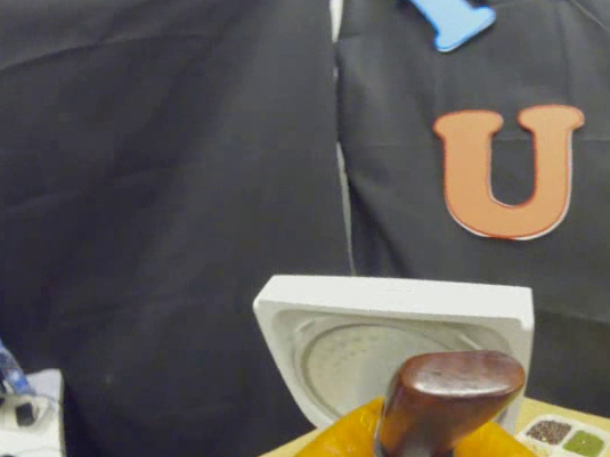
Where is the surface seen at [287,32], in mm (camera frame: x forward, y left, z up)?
(814, 82, 561)

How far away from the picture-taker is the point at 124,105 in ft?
3.09

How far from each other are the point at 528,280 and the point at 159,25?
1271 millimetres

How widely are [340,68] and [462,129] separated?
0.43m

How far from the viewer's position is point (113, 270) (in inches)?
36.55

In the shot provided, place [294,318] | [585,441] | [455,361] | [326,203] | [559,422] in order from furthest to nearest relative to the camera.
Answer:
[326,203] > [559,422] > [585,441] > [294,318] > [455,361]

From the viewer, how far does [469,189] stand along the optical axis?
70.3 centimetres

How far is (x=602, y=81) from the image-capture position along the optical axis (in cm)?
46.8

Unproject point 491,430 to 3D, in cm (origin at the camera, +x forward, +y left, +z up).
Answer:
(9.2, -5.7, -7.6)

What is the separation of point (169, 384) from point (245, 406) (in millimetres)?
261

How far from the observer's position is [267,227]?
0.83 meters

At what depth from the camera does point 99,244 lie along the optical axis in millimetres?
908

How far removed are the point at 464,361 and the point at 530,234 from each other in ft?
2.20

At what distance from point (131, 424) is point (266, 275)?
2.335 ft

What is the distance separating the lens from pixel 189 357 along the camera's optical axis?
95.1cm

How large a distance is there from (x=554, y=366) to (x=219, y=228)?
81.8cm

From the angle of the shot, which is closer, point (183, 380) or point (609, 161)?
point (609, 161)

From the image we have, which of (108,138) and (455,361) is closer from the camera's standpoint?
(455,361)

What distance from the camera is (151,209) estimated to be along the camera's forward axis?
0.94 m

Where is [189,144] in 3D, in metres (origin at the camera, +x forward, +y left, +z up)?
(0.871, 0.299, 0.237)

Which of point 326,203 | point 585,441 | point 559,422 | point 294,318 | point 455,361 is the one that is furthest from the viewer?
point 326,203

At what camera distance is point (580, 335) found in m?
0.53

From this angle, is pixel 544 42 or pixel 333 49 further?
pixel 333 49
